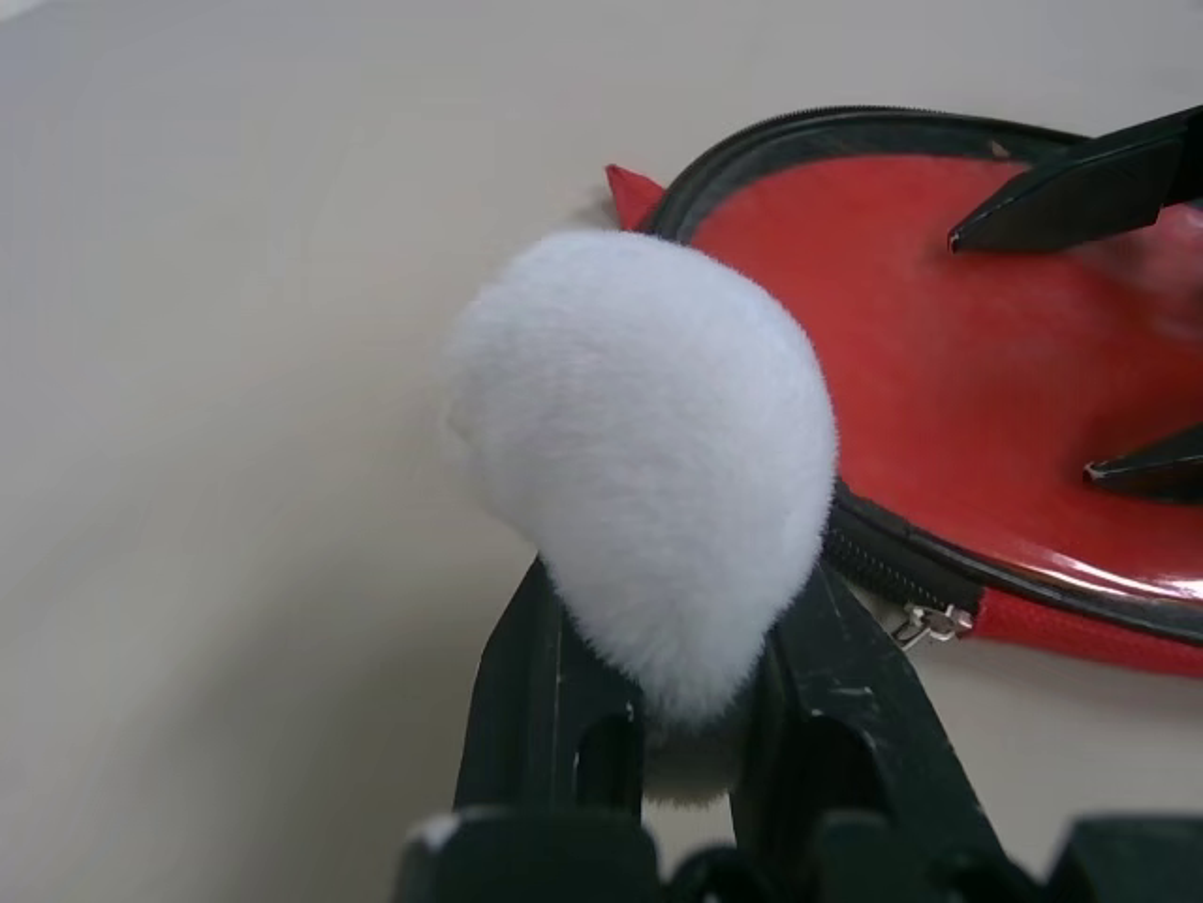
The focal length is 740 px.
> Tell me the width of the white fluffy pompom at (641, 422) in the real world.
3.1 cm.
